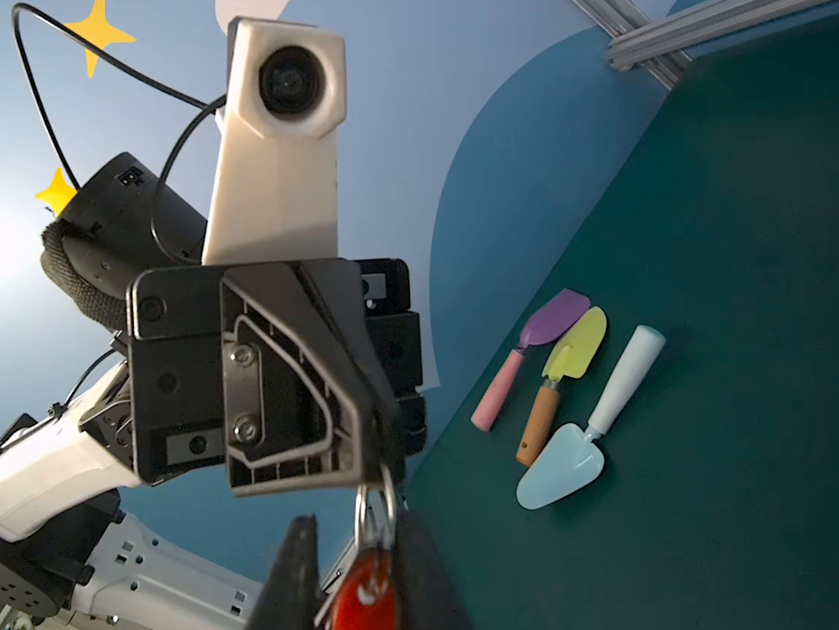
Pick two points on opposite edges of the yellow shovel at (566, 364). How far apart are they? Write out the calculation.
Real span ~ 18.7 cm
Opposite edges: (515, 457), (598, 307)
Apparent span = sqrt((598 - 515)**2 + (457 - 307)**2) = 171 px
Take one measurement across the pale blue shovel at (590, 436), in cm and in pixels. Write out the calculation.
Real span ~ 19.1 cm
Opposite edges: (534, 509), (665, 340)
Apparent span = sqrt((665 - 534)**2 + (509 - 340)**2) = 214 px
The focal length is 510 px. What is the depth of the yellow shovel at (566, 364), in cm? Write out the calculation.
Distance from the camera = focal length * real span / apparent span = 510 * 18.7 / 171 = 55.8 cm
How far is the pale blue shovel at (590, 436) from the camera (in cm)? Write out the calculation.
Distance from the camera = focal length * real span / apparent span = 510 * 19.1 / 214 = 45.5 cm
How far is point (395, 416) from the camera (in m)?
0.10
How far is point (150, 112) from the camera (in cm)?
69.4
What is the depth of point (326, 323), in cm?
13.7
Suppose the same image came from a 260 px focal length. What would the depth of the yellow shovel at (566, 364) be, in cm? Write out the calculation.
Distance from the camera = focal length * real span / apparent span = 260 * 18.7 / 171 = 28.4 cm
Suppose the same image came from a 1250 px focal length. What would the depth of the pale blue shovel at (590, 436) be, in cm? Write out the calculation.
Distance from the camera = focal length * real span / apparent span = 1250 * 19.1 / 214 = 111.6 cm
